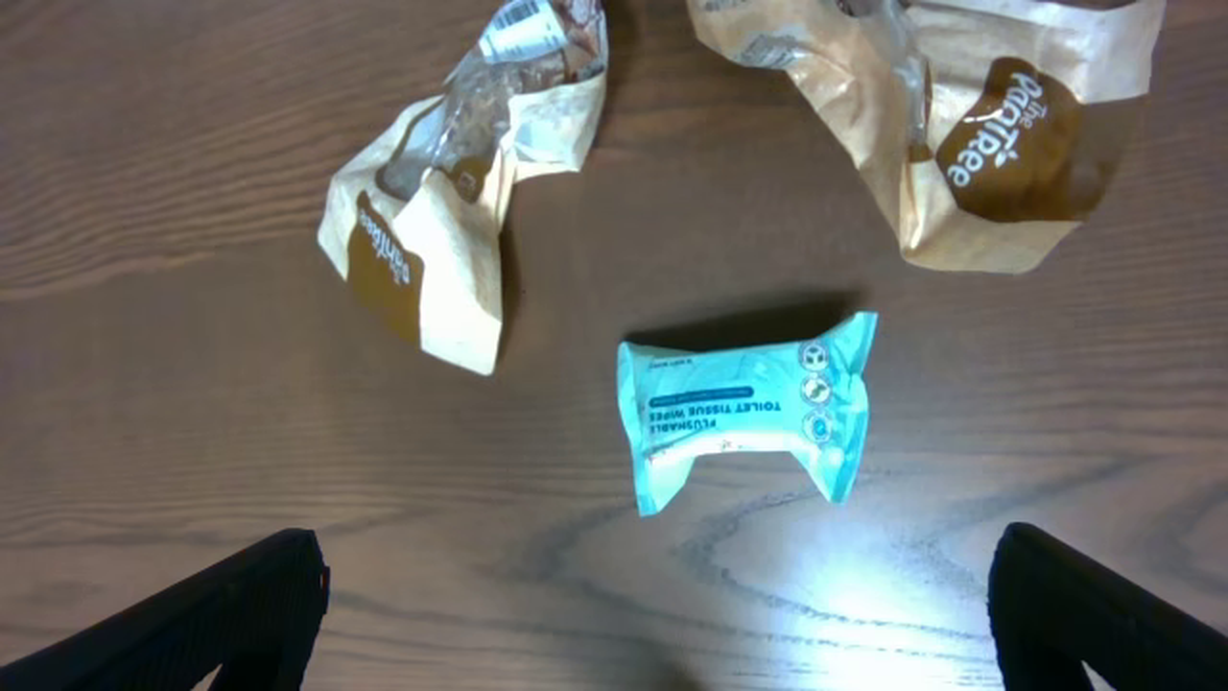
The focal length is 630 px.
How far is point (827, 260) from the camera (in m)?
0.304
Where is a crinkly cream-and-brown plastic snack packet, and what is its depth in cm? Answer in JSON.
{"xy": [973, 95], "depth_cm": 24.6}
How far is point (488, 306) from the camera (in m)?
0.318
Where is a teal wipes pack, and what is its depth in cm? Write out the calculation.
Position in the image: (770, 396)
Opposite edges: (624, 423), (869, 406)
Size in the image = √((869 - 624)² + (423 - 406)²) = 246 px
True size ≈ 11.5 cm
Depth = focal length · true size / size in the image = 630 · 11.5 / 246 = 29.5 cm
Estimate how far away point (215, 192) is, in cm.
41.0
